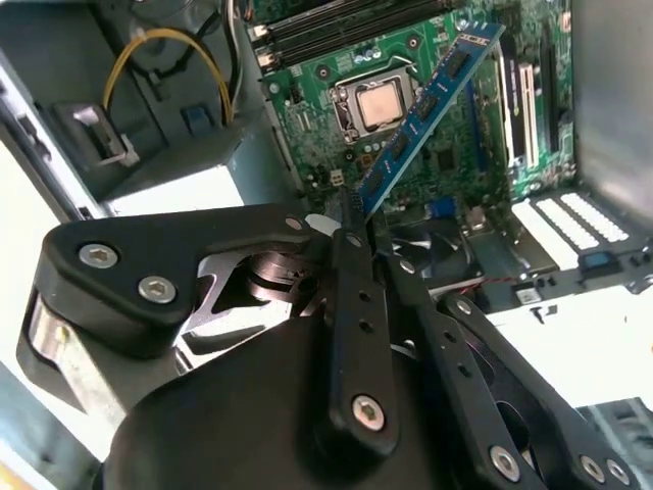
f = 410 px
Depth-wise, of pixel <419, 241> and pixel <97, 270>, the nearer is pixel <97, 270>.
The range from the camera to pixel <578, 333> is 48.4 centimeters.
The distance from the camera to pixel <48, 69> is 23.7 centimeters.
